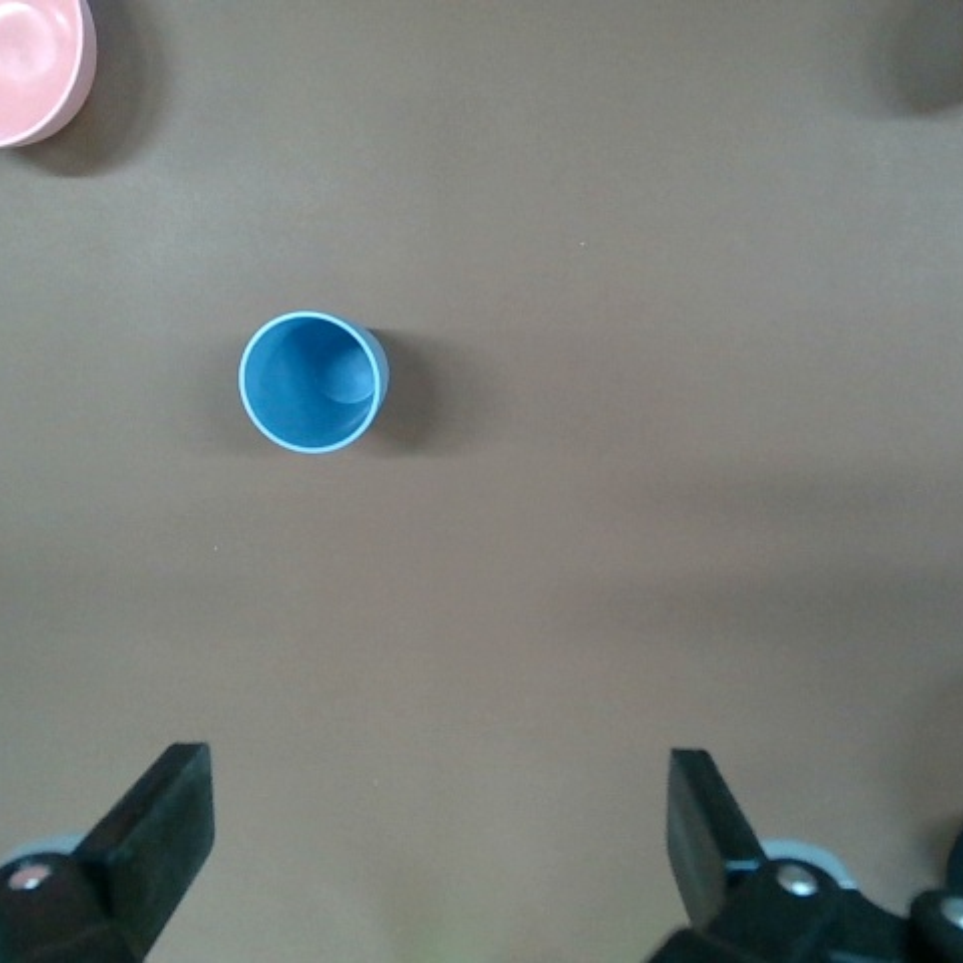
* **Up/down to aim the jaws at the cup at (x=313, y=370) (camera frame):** up
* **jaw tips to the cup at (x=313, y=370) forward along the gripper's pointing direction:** 15.1 inches
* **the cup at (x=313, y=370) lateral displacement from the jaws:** left 4.4 inches
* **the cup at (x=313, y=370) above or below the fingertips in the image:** above
